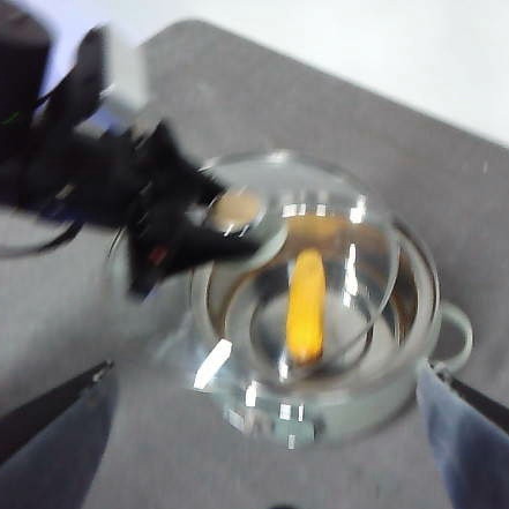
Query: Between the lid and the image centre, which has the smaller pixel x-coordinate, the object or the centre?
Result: the centre
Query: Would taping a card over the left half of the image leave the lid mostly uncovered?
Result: yes
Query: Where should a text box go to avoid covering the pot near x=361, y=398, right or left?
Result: left
